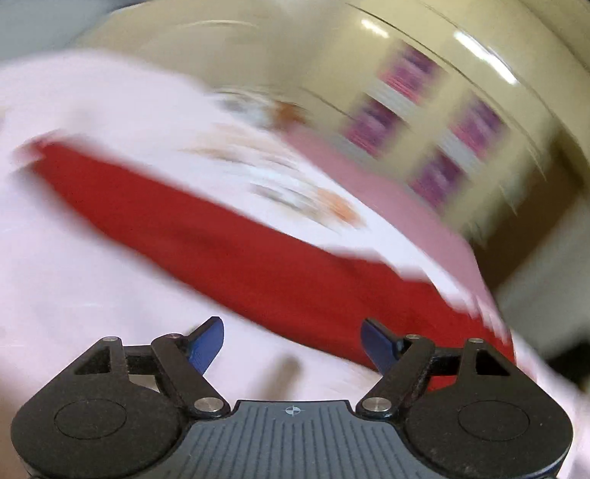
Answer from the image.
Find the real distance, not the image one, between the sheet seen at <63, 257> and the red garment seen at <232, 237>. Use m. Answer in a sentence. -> The segment joining the sheet seen at <63, 257> and the red garment seen at <232, 237> has a length of 0.12 m.
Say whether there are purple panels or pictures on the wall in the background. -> Yes, there are purple panels or pictures on the background wall.
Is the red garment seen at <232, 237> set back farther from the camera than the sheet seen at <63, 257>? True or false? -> True
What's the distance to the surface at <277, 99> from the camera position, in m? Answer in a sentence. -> Relative to the camera, the surface at <277, 99> sits at a depth of 1.74 m.
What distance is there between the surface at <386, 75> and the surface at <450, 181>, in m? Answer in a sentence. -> Taking depth into account, the surface at <386, 75> and the surface at <450, 181> are 1.11 m apart.
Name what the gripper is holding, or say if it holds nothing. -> Nothing
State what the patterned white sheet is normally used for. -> It is normally used to cover a bed or another surface.
